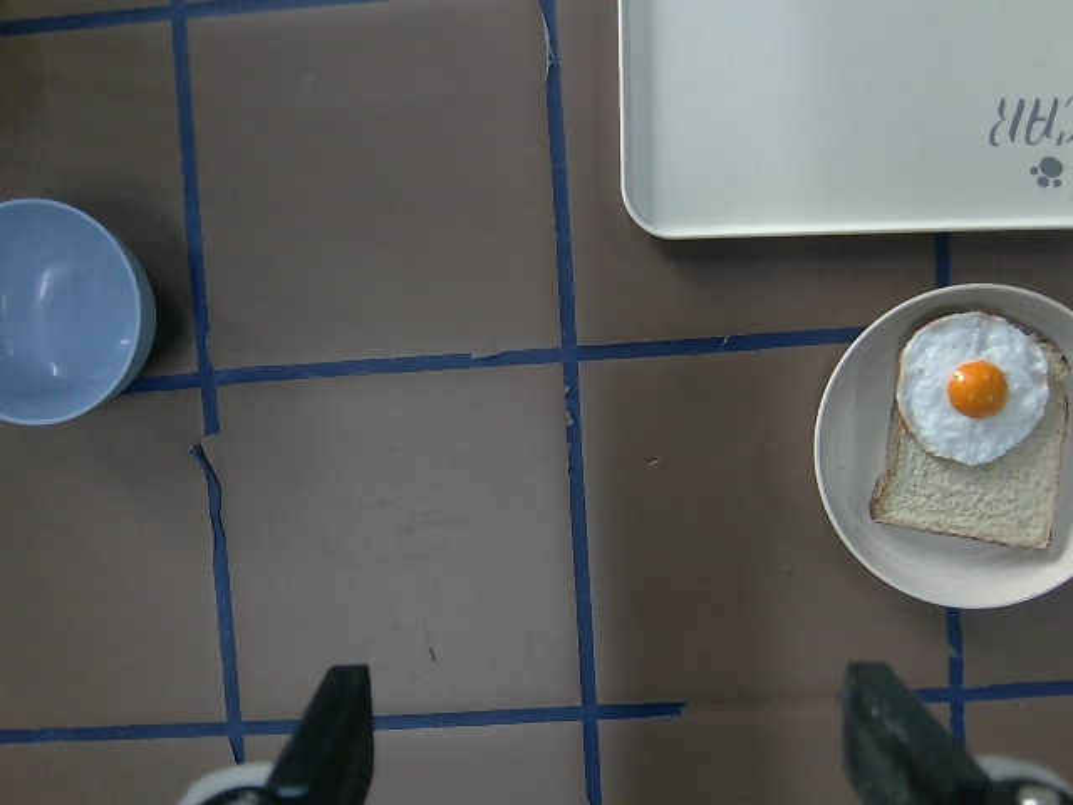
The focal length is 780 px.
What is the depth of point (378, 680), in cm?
52.3
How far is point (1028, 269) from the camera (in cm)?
49.2
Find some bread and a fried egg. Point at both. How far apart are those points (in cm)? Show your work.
Bread: pixel (1000, 502), depth ≈ 48.0 cm
Fried egg: pixel (974, 393), depth ≈ 46.2 cm
Difference across the image ≈ 7.2 cm
Depth difference = 48.0 - 46.2 = 1.8 cm
Total distance = sqrt(difference across the image^2 + depth difference^2) = sqrt(7.2^2 + 1.8^2) = 7.4 cm
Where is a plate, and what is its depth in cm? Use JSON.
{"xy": [951, 571], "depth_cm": 49.2}
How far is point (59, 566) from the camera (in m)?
0.528
